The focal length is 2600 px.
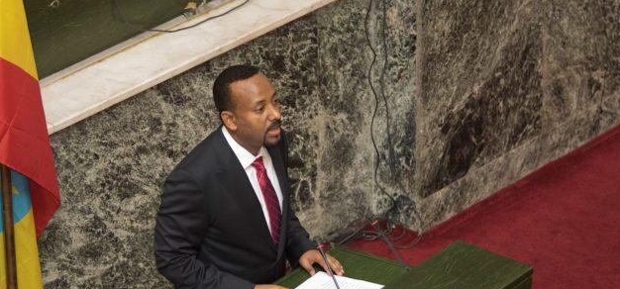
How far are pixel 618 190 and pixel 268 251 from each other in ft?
17.6

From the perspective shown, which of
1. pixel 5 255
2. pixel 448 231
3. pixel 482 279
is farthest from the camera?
pixel 448 231

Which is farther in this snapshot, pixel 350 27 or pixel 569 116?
pixel 569 116

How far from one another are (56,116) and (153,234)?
1.18 meters

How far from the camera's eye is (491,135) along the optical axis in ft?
45.0

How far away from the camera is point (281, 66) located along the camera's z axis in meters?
11.9

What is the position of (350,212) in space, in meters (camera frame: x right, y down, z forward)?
(0.21, 0.35, 13.32)

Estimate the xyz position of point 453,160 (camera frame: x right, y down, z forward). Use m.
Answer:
(0.73, 0.08, 13.36)

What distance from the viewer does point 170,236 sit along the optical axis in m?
8.47

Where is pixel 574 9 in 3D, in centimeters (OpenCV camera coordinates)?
(144, -73, 1413)

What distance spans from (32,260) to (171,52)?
5.89 ft

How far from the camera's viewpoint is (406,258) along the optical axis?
42.1 feet

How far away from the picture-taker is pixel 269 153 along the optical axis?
354 inches

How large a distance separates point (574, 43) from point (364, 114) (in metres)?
1.82

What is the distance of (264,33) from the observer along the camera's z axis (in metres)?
11.6

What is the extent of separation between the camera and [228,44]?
36.8 ft

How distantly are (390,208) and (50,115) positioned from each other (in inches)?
134

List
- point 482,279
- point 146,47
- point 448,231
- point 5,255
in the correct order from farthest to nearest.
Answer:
point 448,231, point 146,47, point 5,255, point 482,279

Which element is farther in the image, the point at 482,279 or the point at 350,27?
the point at 350,27

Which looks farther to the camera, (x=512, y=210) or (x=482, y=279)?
(x=512, y=210)

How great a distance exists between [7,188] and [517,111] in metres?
5.11

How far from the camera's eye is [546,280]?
12317 mm

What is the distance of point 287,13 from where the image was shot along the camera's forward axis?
11.8 meters
